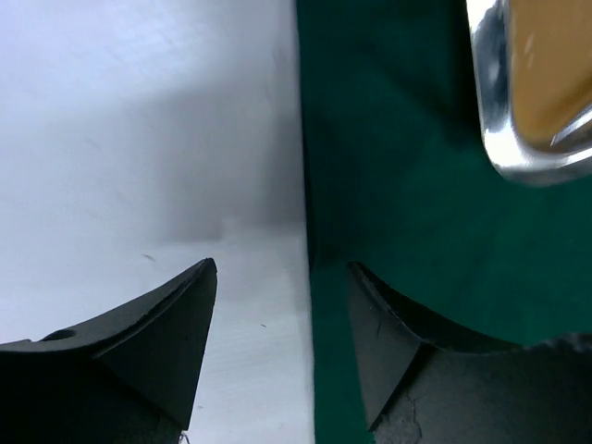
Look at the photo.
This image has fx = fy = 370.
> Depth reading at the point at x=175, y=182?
15.5 cm
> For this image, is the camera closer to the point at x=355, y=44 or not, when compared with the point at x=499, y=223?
yes
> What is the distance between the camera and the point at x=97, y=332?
7.5 cm
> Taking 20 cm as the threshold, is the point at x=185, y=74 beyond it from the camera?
no
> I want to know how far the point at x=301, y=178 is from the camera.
16.1 cm
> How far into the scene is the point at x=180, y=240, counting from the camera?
16.9 cm
